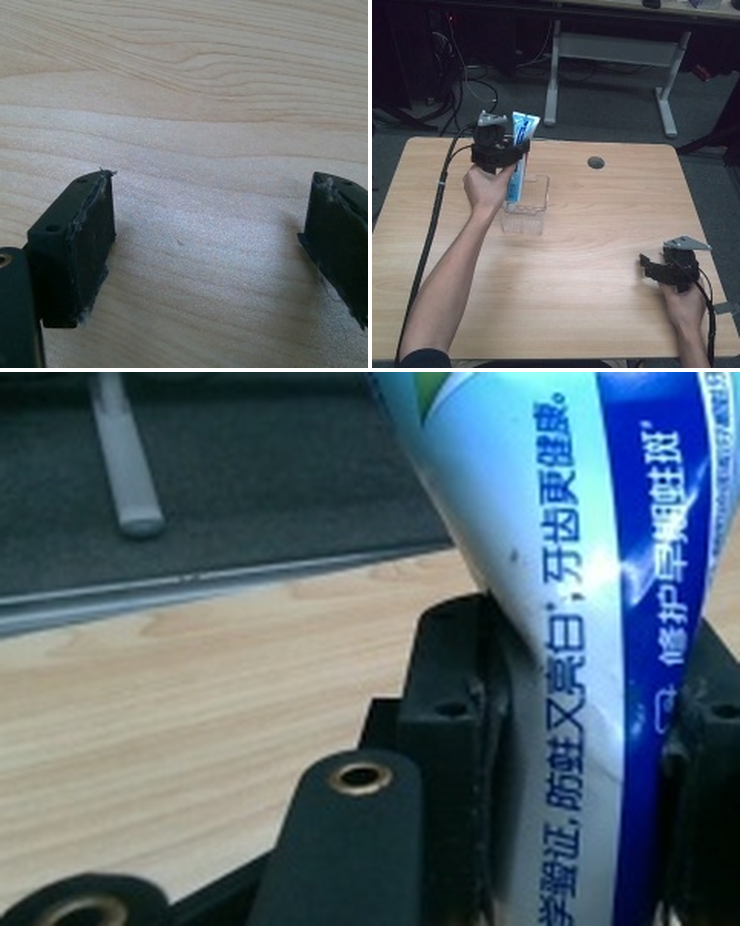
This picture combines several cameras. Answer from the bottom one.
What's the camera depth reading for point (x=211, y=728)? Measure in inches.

Approx. 13.5 inches

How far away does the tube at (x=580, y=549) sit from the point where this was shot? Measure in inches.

Approx. 2.9 inches

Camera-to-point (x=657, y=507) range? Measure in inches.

Approx. 2.8 inches

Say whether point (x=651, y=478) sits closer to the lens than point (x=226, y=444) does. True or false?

True

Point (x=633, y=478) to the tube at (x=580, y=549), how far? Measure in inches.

Approx. 0.3 inches

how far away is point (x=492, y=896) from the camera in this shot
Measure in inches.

Approx. 3.3 inches

